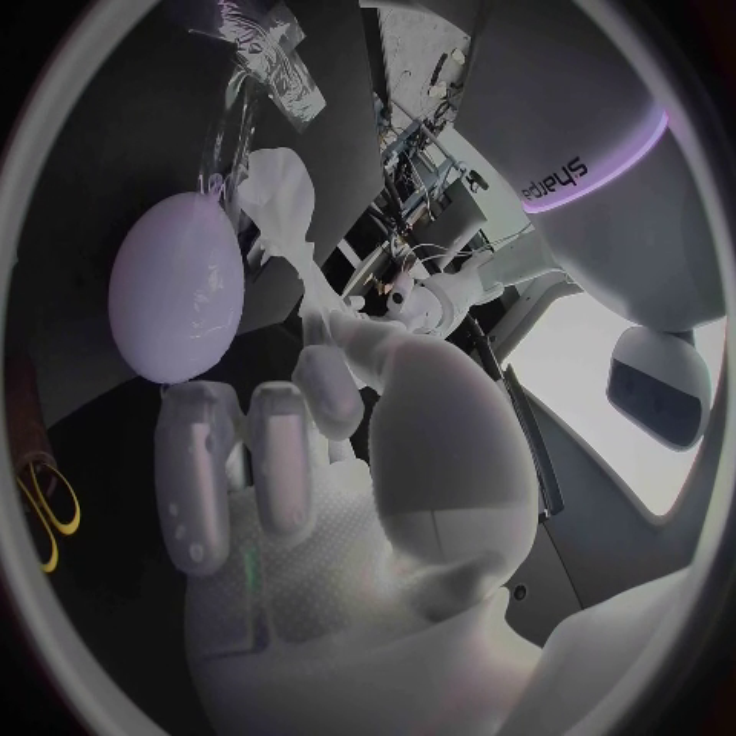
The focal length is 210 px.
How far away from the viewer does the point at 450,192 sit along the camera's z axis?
1201 millimetres

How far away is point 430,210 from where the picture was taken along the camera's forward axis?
4.088ft

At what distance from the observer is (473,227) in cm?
119.0
